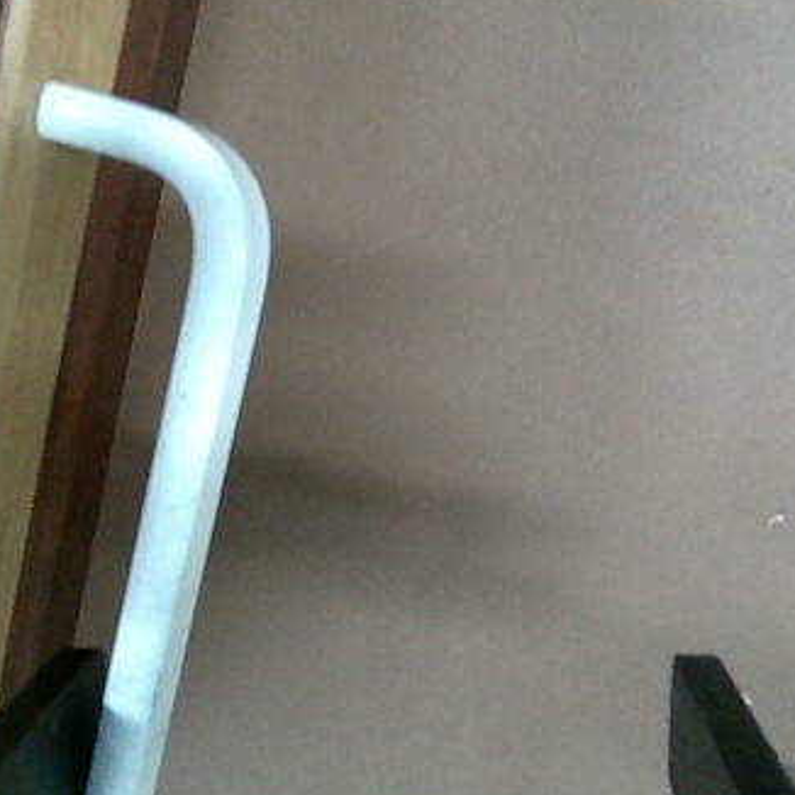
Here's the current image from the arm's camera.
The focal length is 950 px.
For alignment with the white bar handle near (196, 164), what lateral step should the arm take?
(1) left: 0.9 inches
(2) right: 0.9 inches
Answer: 1
